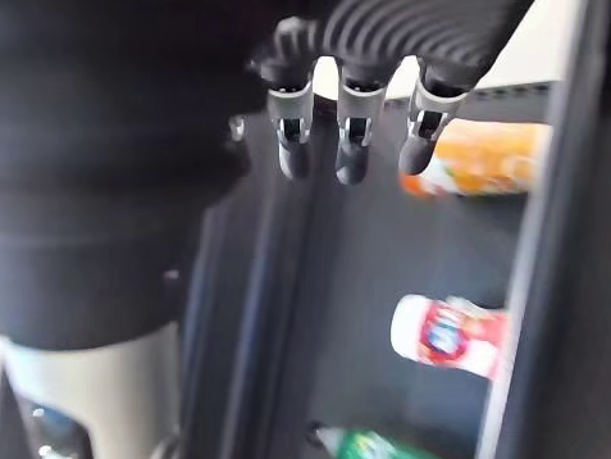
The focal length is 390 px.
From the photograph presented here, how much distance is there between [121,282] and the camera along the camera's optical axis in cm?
6.1

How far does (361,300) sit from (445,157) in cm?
24.3

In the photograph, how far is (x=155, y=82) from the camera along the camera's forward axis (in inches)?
1.95

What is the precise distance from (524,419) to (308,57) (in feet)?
0.81

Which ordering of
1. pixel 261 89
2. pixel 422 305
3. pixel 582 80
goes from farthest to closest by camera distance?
1. pixel 422 305
2. pixel 582 80
3. pixel 261 89

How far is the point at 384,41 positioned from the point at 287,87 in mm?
69

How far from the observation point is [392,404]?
18.72 inches

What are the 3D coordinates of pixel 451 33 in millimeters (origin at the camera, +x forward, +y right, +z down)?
(75, 27, -36)

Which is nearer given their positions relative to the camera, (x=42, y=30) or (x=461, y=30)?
(x=42, y=30)

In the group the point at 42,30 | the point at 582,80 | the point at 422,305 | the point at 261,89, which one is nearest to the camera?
the point at 42,30

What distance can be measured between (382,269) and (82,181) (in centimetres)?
49.6

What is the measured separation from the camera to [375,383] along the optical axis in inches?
19.49

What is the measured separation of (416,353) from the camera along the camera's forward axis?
0.36 m

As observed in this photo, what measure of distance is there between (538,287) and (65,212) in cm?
24.3

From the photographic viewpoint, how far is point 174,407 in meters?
0.08

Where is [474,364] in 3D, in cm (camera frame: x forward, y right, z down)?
(33.7, 14.7, 11.8)

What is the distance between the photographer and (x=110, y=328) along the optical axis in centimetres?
6.4

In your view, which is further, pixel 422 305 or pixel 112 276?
pixel 422 305

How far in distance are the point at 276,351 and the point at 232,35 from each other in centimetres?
55.4

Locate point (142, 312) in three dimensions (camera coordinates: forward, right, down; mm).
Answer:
(65, -28, 14)

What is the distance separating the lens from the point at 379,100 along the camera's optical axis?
0.15 metres

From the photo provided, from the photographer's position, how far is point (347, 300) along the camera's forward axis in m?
0.54

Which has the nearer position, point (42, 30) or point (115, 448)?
point (42, 30)
